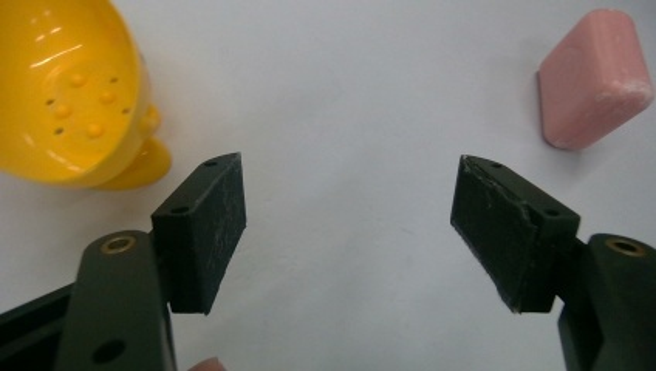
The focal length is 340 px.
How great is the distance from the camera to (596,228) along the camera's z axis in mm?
197

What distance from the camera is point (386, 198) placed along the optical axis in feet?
0.627

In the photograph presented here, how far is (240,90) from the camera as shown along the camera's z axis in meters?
0.215

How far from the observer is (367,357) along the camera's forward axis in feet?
0.502

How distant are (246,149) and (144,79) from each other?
63 mm

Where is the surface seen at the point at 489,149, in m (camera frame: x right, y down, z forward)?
(0.104, -0.024, 0.216)

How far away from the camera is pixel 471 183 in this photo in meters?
0.099

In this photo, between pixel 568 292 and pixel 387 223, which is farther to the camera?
pixel 387 223

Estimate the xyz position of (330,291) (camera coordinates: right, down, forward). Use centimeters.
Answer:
(0.1, 5.2, 16.5)

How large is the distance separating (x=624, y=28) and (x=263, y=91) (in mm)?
221

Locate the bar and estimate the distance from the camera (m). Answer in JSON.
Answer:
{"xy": [594, 76], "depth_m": 0.187}

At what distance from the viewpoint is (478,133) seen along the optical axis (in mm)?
220

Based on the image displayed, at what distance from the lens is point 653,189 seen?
0.705 feet

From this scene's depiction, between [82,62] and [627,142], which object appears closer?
[82,62]

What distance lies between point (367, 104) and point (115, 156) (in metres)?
0.148

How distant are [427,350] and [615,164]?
7.17 inches

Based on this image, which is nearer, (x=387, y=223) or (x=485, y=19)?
(x=387, y=223)

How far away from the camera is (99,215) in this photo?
0.170 m
